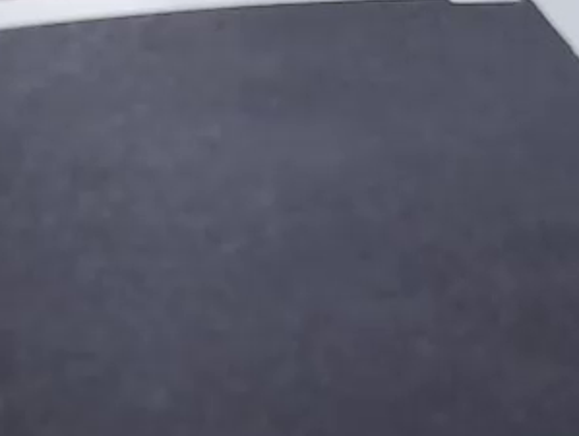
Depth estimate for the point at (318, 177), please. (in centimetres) about 62.5 centimetres
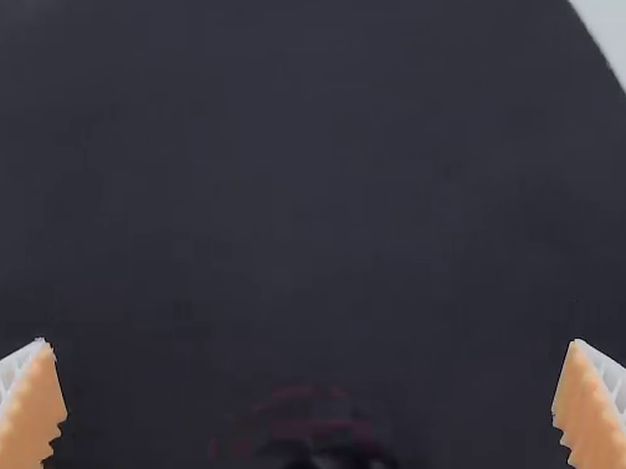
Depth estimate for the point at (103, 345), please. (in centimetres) about 47.2 centimetres
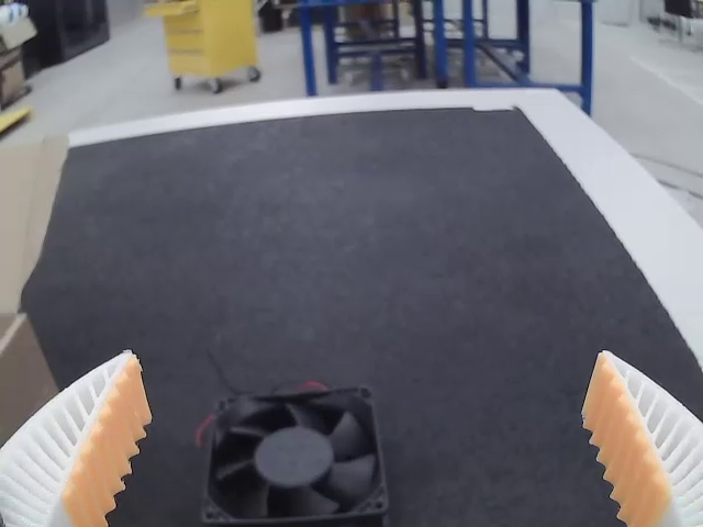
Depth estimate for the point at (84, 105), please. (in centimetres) about 415.1 centimetres
